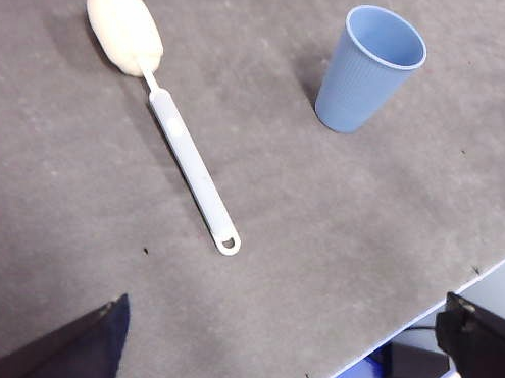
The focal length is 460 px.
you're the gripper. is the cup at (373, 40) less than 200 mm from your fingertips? nope
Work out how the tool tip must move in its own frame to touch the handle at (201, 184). 72 mm left / 39 mm down / 256 mm forward
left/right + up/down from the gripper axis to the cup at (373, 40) 87 mm right / 75 mm up
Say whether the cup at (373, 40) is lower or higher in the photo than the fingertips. higher
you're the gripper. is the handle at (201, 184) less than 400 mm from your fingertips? yep
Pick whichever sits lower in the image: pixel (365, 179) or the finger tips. the finger tips
